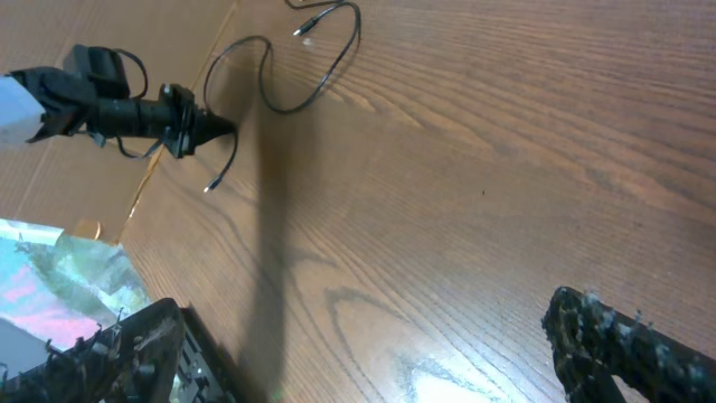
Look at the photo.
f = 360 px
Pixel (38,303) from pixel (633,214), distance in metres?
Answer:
1.019 metres
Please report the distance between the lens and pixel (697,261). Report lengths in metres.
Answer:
0.238 metres
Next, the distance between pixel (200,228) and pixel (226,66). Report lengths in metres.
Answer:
0.332 metres
